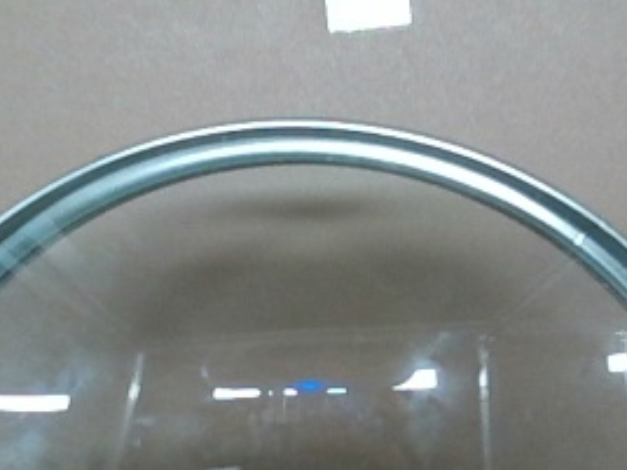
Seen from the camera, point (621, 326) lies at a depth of 9 inches.
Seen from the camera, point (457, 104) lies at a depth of 10 inches.
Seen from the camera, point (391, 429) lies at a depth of 10 inches.
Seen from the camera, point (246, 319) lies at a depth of 11 inches.
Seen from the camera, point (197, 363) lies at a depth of 11 inches.
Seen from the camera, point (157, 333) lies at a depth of 11 inches.
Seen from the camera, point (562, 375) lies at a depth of 10 inches.
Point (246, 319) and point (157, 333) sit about 1 inch from each other.
